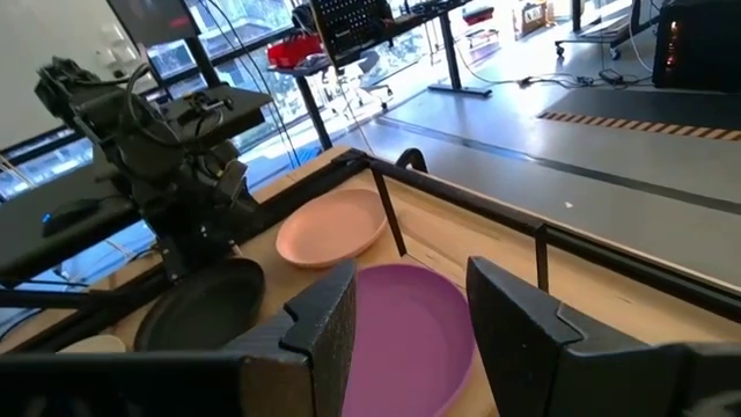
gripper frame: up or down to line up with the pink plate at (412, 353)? It's down in the gripper's frame.
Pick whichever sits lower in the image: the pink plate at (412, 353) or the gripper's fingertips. In the image, the pink plate at (412, 353) appears lower than the gripper's fingertips.
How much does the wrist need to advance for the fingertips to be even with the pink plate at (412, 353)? Around 189 millimetres forward.
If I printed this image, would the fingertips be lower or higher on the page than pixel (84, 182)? In the image, the fingertips appear lower than pixel (84, 182).
